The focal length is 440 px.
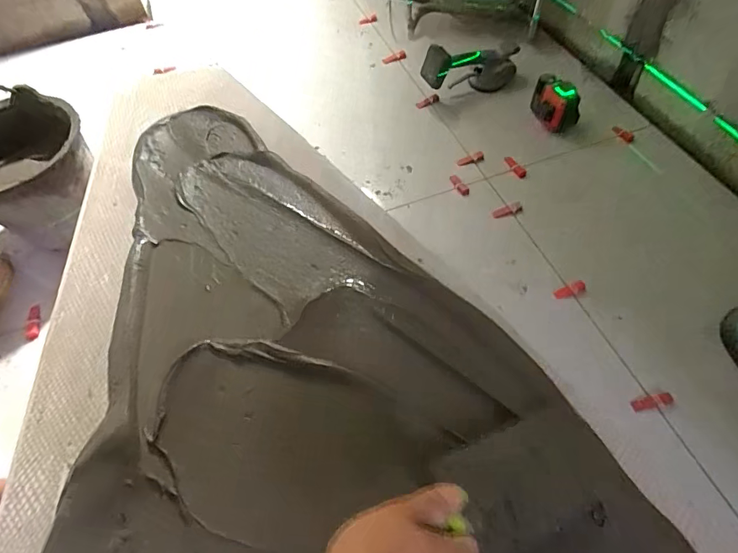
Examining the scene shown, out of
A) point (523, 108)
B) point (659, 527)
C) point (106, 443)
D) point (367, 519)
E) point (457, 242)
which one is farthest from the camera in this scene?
point (523, 108)

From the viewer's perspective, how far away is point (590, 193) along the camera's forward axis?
1.087m

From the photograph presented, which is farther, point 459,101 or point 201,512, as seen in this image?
point 459,101

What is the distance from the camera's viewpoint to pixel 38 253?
1.057 metres

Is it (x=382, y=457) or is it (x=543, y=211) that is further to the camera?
(x=543, y=211)

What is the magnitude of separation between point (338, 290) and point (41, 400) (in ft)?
1.213

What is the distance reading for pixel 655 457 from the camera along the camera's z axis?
2.544 feet

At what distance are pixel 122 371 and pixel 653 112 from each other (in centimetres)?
143.5

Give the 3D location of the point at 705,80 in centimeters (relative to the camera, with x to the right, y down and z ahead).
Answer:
(85.4, -49.8, 110.8)

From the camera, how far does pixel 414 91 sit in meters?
1.347

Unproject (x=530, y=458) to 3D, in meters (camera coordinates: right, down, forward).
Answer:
(0.160, 0.181, 0.433)

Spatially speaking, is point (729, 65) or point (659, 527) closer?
point (659, 527)

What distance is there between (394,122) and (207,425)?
109.8 cm

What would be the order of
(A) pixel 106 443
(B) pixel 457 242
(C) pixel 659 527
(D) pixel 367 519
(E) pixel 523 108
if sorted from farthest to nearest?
1. (E) pixel 523 108
2. (B) pixel 457 242
3. (A) pixel 106 443
4. (C) pixel 659 527
5. (D) pixel 367 519

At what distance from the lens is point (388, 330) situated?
0.527m

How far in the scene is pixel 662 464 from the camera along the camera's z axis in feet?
2.516

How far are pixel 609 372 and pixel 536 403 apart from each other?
50.5 centimetres

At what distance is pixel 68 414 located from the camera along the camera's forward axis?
0.499 m

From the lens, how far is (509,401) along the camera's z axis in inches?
18.12

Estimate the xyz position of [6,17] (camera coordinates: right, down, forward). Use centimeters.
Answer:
(-121.3, -86.7, 146.1)

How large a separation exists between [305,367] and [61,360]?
30.7 cm

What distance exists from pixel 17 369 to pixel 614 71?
176.1cm

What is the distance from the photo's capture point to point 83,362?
1.745 ft
